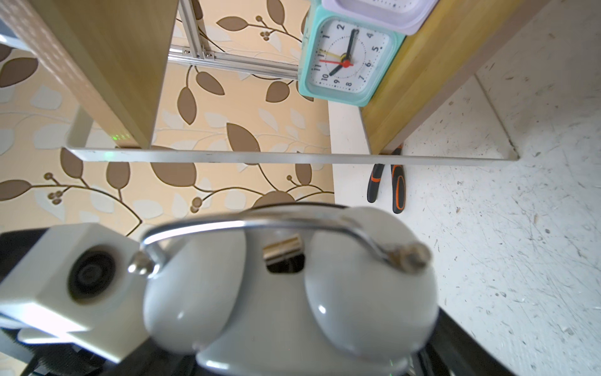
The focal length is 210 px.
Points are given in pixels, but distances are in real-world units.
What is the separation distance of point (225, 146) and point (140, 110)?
1.858 feet

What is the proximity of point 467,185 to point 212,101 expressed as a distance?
70.6cm

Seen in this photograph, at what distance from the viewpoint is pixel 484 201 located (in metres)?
0.24

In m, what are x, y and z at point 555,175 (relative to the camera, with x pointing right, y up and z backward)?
(0.219, 0.006, -0.184)

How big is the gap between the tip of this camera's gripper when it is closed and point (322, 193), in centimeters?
61.0

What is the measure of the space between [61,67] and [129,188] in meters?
0.68

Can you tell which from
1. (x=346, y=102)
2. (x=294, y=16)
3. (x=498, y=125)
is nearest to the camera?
(x=346, y=102)

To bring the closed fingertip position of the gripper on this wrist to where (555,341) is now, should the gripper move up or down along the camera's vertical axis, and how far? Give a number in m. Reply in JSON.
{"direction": "down", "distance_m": 0.079}

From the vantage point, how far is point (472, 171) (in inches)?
9.90

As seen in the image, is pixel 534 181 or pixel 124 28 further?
pixel 534 181

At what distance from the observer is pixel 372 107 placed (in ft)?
0.57

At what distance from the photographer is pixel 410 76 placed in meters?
0.13

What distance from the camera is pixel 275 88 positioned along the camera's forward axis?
73.2 cm

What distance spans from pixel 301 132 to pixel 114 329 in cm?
66.8

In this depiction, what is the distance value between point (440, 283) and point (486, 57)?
0.29 m

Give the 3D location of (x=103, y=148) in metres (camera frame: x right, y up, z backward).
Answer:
(-0.121, 0.020, -0.126)

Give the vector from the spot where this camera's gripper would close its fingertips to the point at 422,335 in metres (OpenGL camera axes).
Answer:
(0.030, 0.014, 0.040)

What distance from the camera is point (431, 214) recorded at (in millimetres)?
308

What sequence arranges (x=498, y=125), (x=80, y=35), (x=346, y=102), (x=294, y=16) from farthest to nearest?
(x=294, y=16), (x=498, y=125), (x=346, y=102), (x=80, y=35)

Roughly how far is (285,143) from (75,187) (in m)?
0.61

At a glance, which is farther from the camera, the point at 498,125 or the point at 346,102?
the point at 498,125

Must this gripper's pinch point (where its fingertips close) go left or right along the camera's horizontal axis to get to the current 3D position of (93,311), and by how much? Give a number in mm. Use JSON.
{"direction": "left", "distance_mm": 94}

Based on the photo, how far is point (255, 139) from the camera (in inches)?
27.21

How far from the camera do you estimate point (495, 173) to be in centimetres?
22.8

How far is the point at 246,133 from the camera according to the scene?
0.69m

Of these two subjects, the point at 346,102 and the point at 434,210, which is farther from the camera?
the point at 434,210

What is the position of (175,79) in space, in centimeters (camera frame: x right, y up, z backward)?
(-41.5, 31.0, -67.0)
